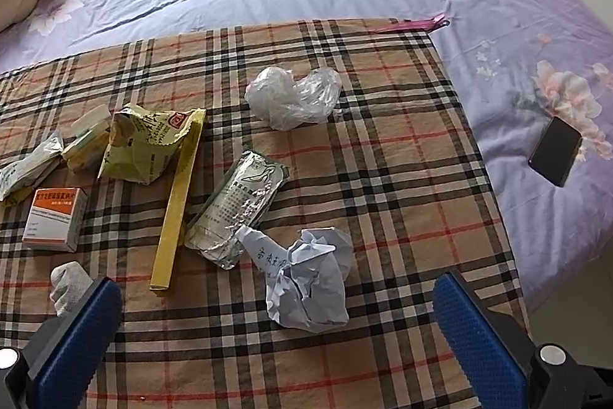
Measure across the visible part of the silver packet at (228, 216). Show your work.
Physical span ≈ 8.7 cm
Opposite edges: (204, 257), (265, 157)
Span in pixels = √((265 − 204)² + (257 − 157)²) = 117 px
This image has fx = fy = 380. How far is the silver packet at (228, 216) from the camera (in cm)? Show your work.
Distance from the camera = focal length × physical span ÷ span in pixels = 380 × 8.7 ÷ 117 = 28.3 cm
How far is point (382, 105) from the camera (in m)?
0.321
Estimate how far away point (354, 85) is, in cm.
33.7
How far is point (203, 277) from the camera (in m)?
0.250
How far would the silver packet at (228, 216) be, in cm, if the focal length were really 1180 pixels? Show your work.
Distance from the camera = focal length × physical span ÷ span in pixels = 1180 × 8.7 ÷ 117 = 87.7 cm
